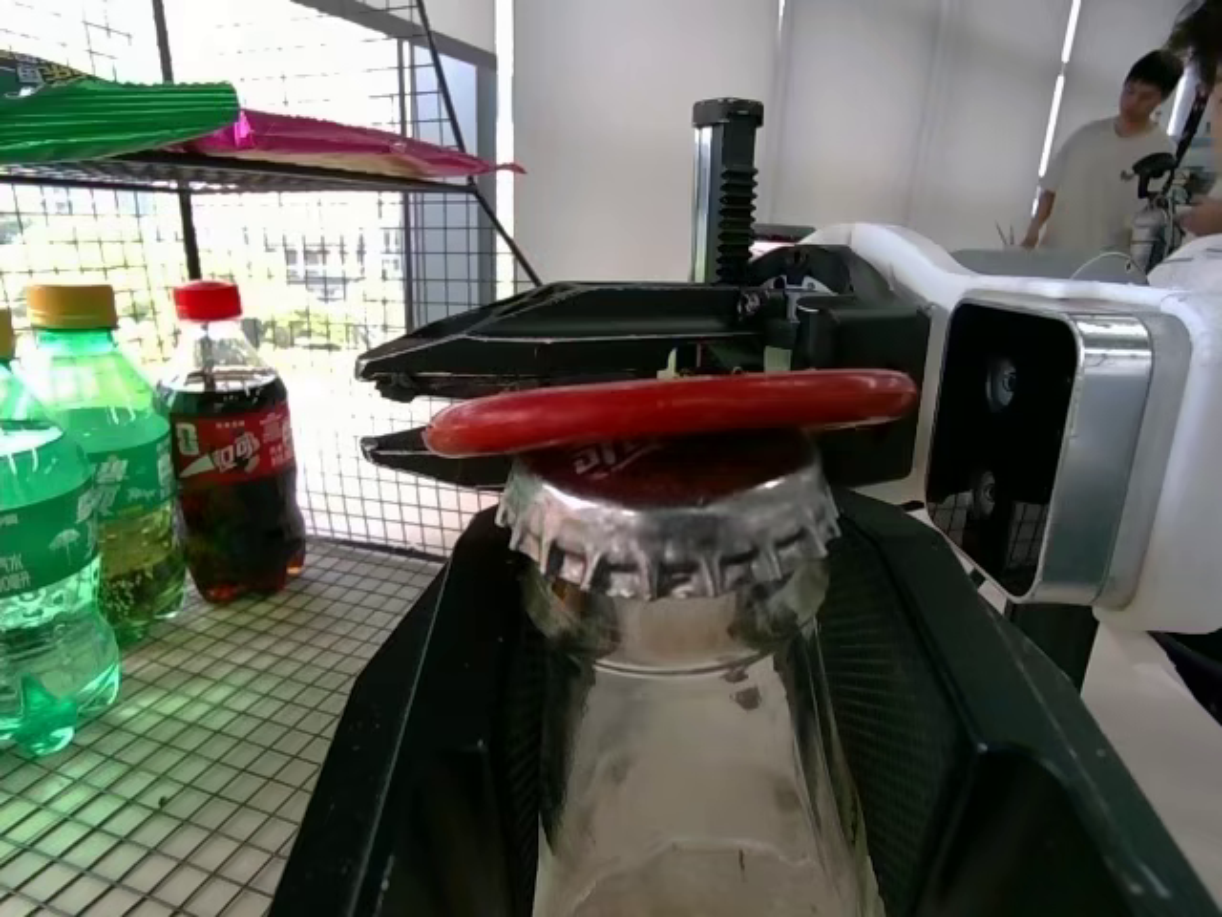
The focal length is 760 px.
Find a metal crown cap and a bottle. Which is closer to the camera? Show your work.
Metal crown cap: pixel (697, 516), depth ≈ 6.5 cm
Bottle: pixel (222, 396), depth ≈ 35.2 cm
Depths: 6.5 < 35.2
Closer to the camera: metal crown cap
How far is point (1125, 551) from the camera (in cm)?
9.6
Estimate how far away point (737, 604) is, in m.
0.069
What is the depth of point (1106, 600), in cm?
9.9
